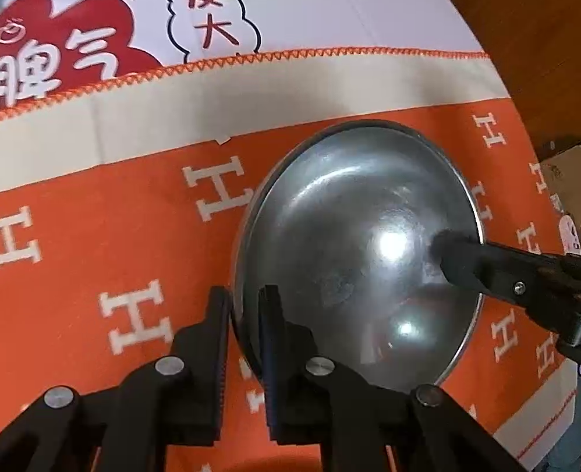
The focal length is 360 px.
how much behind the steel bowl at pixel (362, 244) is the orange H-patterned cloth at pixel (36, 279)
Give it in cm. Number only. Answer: 6.5
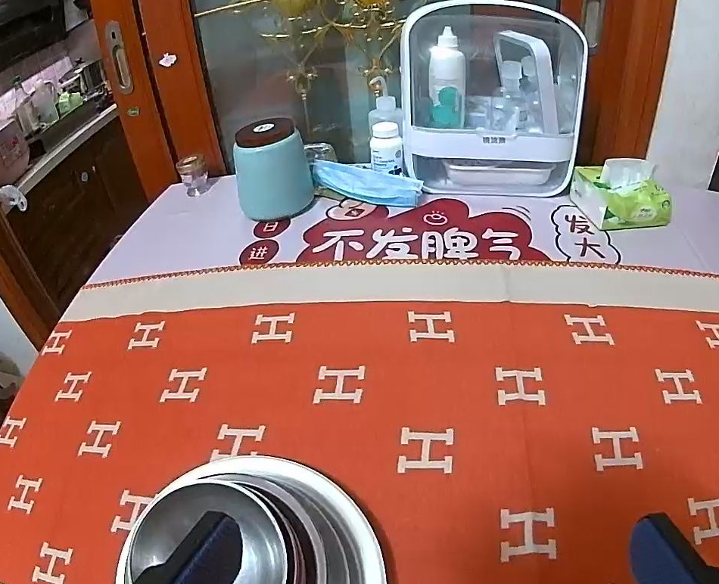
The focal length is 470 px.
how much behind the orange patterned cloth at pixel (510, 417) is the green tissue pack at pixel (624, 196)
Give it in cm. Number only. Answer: 19.0
